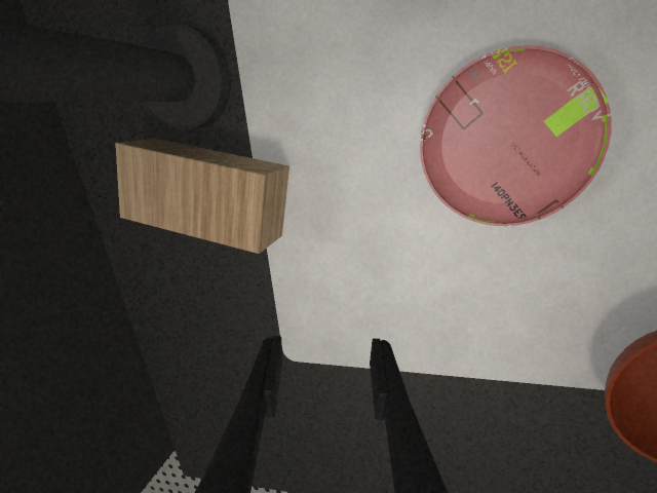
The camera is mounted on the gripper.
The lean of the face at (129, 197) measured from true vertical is 90°.
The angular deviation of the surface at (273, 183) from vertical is 0°.
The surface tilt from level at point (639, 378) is 5°.
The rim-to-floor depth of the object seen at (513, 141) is 1 centimetre.
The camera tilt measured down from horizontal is 65°.
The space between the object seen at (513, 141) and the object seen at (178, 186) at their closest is 12 centimetres.
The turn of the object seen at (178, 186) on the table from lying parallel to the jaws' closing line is 7°.
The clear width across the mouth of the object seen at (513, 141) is 13 centimetres.
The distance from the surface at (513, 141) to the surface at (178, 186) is 29 centimetres.
